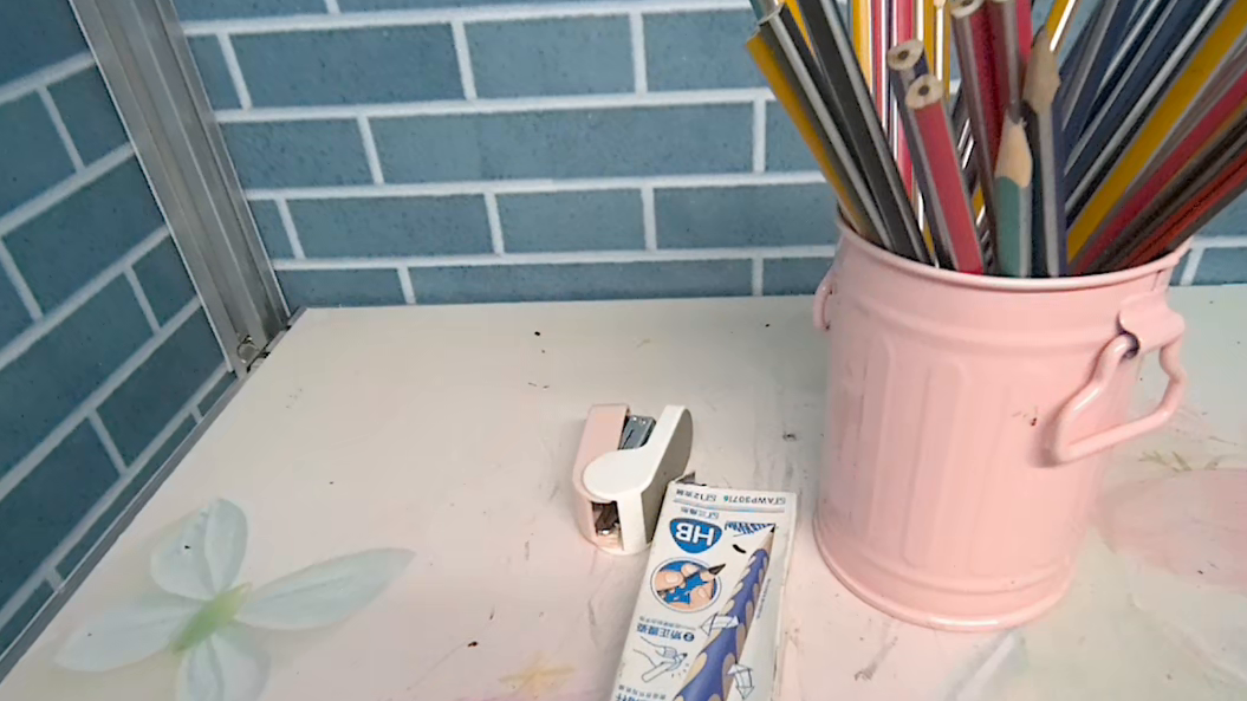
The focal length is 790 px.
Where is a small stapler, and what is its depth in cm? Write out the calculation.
Pixel: (634, 450)
Endpoints: (609, 551), (643, 415)
Span in pixels = sqrt((643 - 609)**2 + (551 - 415)**2) = 140 px
Real span ~ 5.0 cm
Depth = focal length * real span / span in pixels = 790 * 5.0 / 140 = 28.2 cm
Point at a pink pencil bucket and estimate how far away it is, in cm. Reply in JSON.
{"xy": [981, 376], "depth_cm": 19.9}
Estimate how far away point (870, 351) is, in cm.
21.7
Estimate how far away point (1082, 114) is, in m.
0.184
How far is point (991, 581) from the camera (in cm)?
24.1
